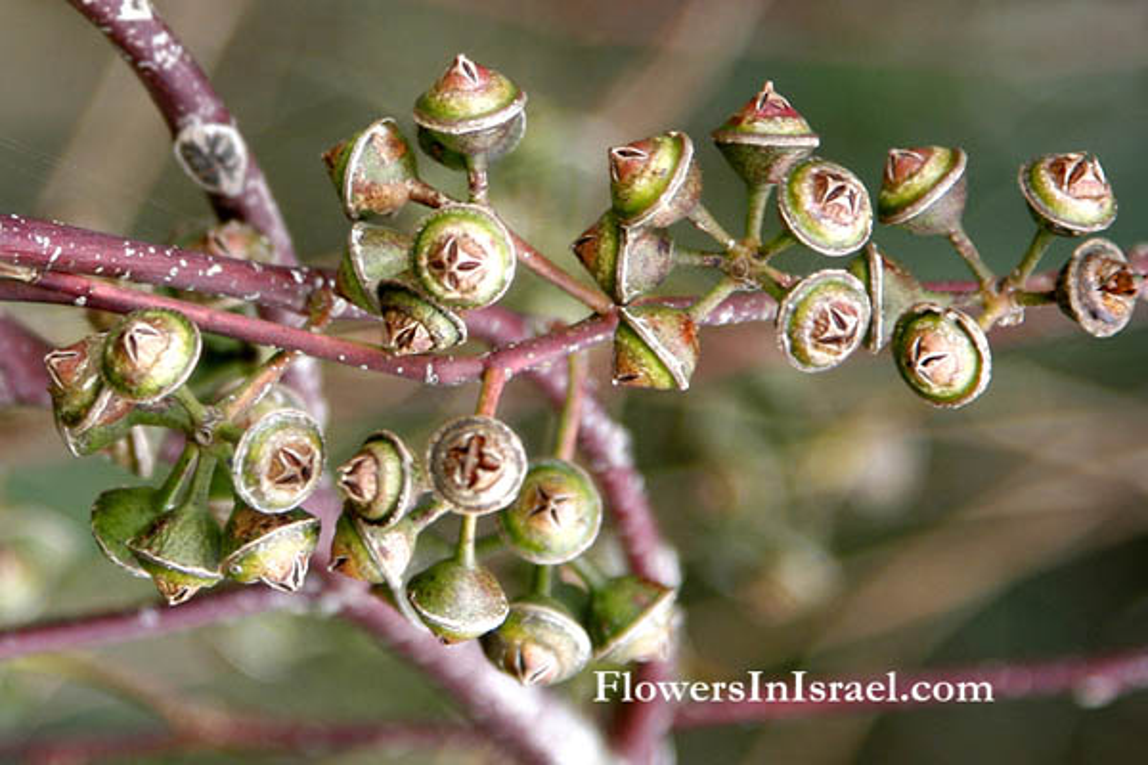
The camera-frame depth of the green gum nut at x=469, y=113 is 0.122 meters.
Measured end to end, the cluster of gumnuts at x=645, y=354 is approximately 0.066 meters.
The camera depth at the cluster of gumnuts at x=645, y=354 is 0.119 meters.
